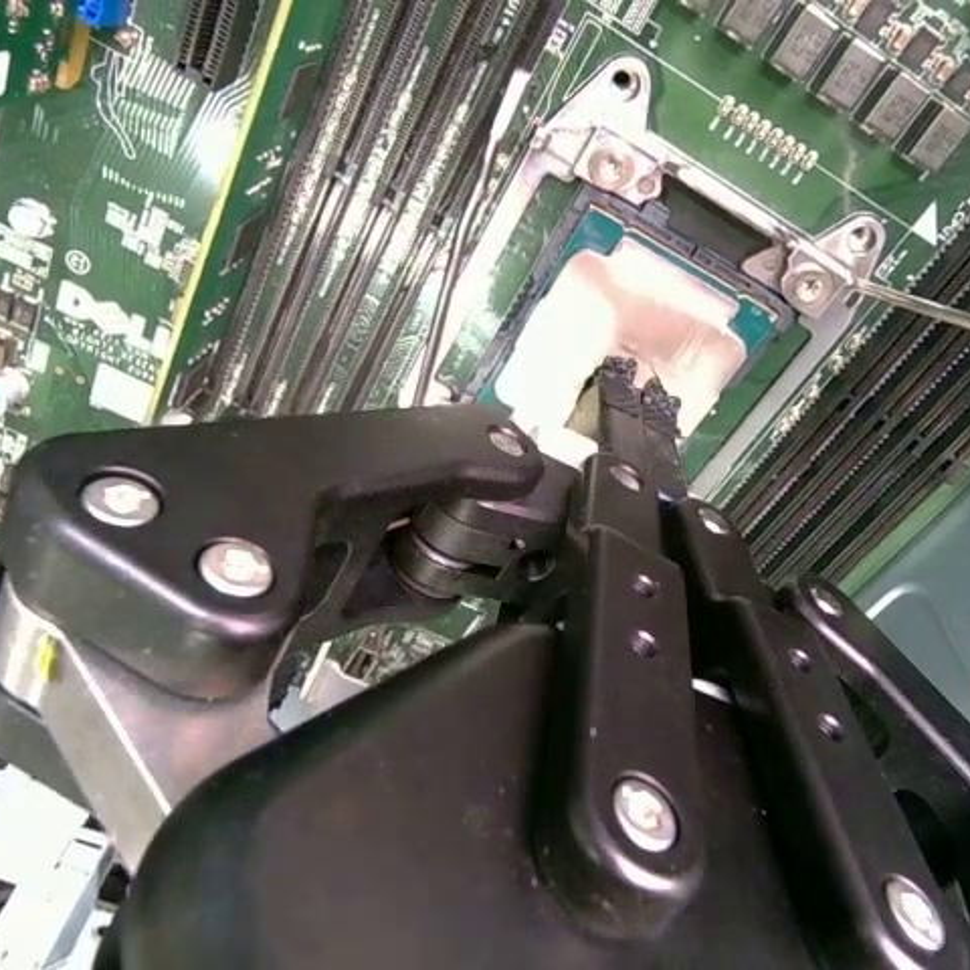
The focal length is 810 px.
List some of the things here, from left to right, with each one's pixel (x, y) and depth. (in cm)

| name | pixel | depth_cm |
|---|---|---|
| black RAM slot | [215, 37] | 13.6 |
| metal lever rod | [518, 81] | 14.6 |

